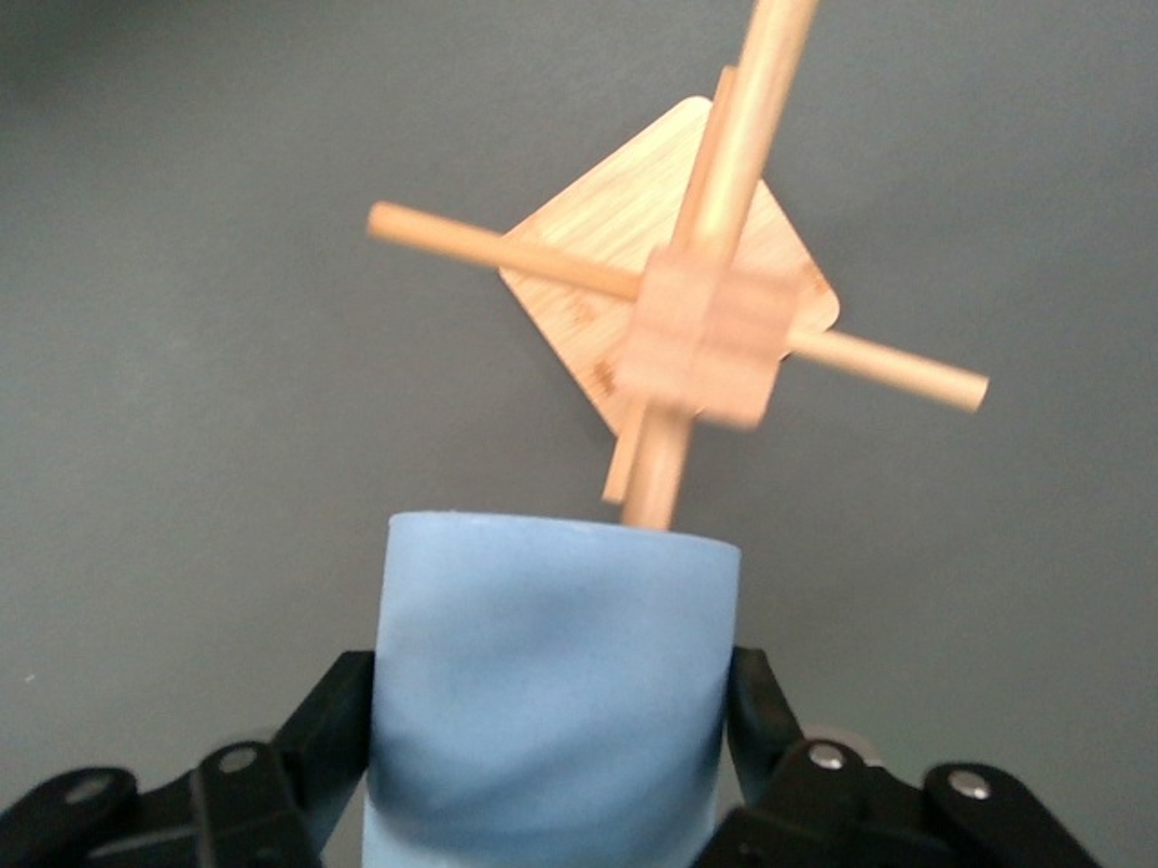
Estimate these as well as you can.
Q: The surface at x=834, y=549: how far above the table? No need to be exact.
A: Its height is 0 inches.
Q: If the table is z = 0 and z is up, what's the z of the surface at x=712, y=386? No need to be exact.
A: Its height is 13 inches.
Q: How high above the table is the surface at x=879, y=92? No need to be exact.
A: Its height is 0 inches.
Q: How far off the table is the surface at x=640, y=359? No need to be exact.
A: It's 13 inches up.
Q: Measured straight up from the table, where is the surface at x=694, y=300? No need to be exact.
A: Its height is 13 inches.
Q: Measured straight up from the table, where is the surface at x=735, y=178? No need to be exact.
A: Its height is 12 inches.
